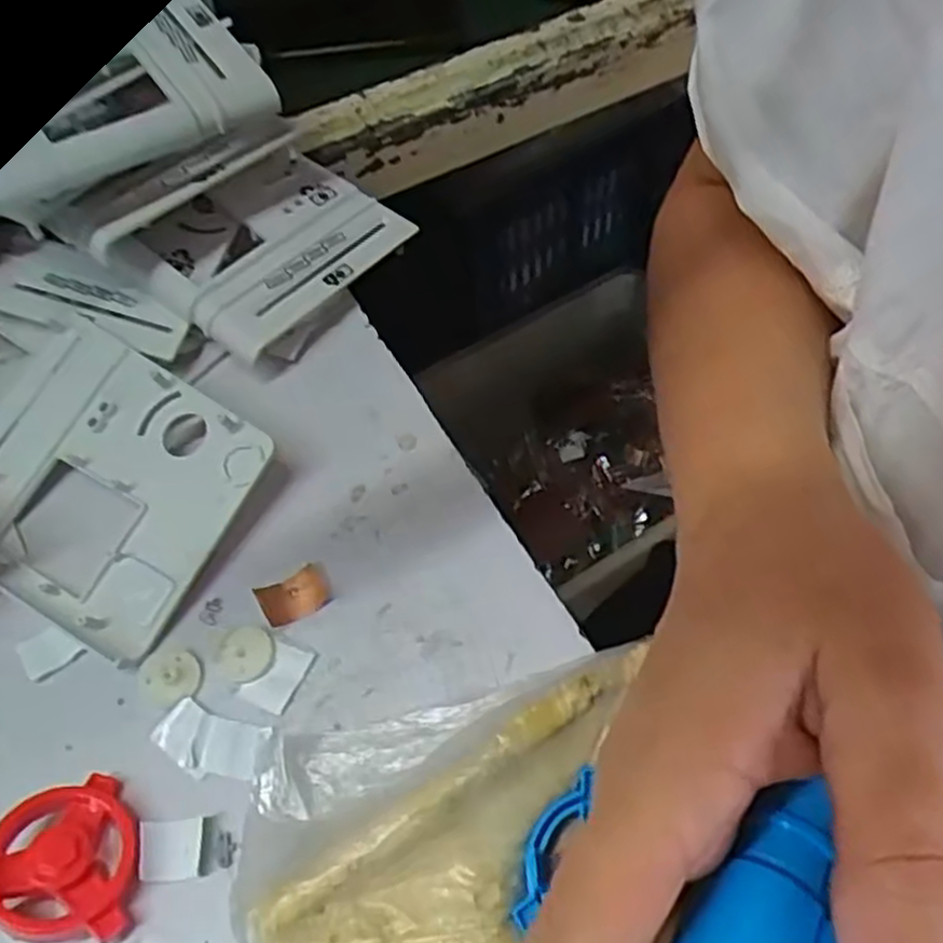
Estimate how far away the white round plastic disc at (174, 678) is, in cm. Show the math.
Edges: (138, 677), (203, 677)
True span ≈ 2.5 cm
Span in pixels = 203 - 138 = 65 px
Focal length ≈ 850 px
Distance from the camera = focal length × true span / span in pixels = 850 × 2.5 / 65 = 32.7 cm
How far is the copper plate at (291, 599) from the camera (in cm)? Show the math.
Edges: (261, 610), (328, 580)
True span ≈ 3.1 cm
Span in pixels = √((328 - 261)² + (610 - 580)²) = 73 px
Distance from the camera = focal length × true span / span in pixels = 850 × 3.1 / 73 = 36.1 cm
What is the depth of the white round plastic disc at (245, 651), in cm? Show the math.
Edges: (216, 655), (275, 655)
True span ≈ 2.3 cm
Span in pixels = 275 - 216 = 59 px
Distance from the camera = focal length × true span / span in pixels = 850 × 2.3 / 59 = 33.1 cm
